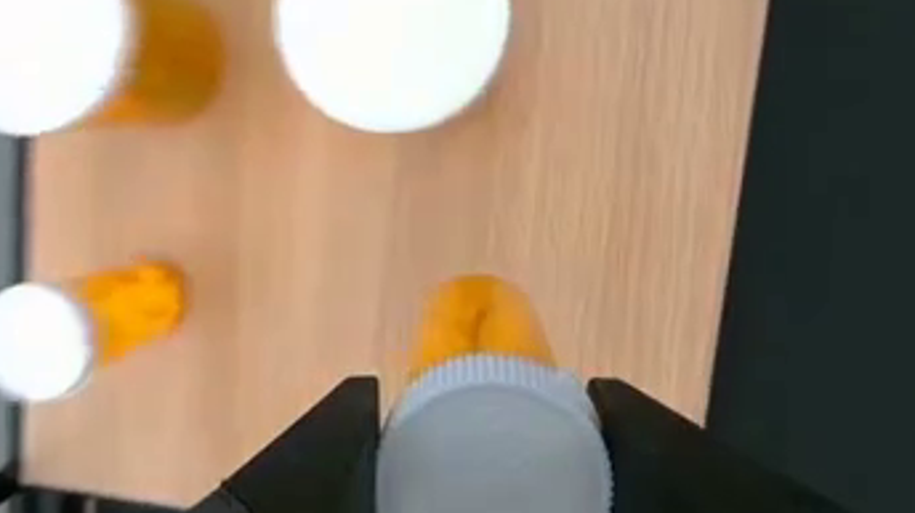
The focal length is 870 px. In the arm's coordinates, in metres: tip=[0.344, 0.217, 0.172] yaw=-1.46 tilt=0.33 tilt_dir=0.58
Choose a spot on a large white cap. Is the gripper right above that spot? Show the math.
Large white cap: pixel (19, 1)
Going straight down, the gripper lands at: (488, 430)
Offset right in the picture ≈ -0.097 m
Offset up in the picture ≈ 0.072 m
Picture right, in the arm's axes = (cos(yaw), sin(yaw)) = (cos(-1.46), sin(-1.46)) = (0.111, -0.994)
Picture up, in the arm's axes = (-sin(yaw), cos(yaw)) = (0.994, 0.111)
Move = offset right × picture right + offset up × picture up = -0.097 × (0.111, -0.994) + 0.072 × (0.994, 0.111) = (0.061, 0.104) m
New position = tip + move = (0.344, 0.217) + (0.061, 0.104) = (0.405, 0.321) m
Length of the move = √(0.061² + 0.104²) = 0.121 m
Lined up (within 0.02 m)? 0.121 ≥ 0.02, so no
